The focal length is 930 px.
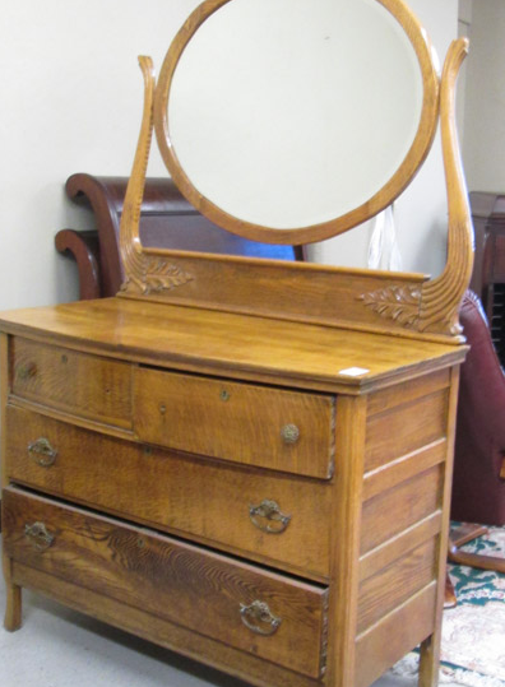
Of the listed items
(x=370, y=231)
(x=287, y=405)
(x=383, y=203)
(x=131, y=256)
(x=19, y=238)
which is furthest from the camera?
(x=370, y=231)

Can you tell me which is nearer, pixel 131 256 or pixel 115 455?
pixel 115 455

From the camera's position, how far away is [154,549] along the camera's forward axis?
2108mm

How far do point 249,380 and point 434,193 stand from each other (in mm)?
2804

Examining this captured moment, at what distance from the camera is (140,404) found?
206 cm

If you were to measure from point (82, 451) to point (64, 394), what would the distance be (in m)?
0.15

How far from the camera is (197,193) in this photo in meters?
2.47

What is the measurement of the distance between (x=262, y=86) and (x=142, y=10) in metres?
1.21

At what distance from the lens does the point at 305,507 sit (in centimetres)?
185

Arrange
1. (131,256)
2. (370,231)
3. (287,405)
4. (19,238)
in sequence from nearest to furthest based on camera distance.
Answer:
(287,405), (131,256), (19,238), (370,231)

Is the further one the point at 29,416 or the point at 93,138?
the point at 93,138

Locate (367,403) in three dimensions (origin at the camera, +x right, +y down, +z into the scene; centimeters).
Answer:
(22, 12, 179)

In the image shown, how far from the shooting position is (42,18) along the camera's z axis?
3.05 meters

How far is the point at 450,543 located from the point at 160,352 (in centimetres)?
143

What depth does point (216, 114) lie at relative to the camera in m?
2.46

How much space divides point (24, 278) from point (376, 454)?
1682 millimetres

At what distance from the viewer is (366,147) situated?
7.19 ft

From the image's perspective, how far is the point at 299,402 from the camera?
1806mm

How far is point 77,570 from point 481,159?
13.7 ft

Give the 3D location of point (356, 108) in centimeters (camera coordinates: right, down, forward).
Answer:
(25, -55, 221)

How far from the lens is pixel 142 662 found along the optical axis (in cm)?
233

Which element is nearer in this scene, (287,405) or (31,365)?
(287,405)

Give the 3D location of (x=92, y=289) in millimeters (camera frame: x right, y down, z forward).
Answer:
(-528, -177, 3069)
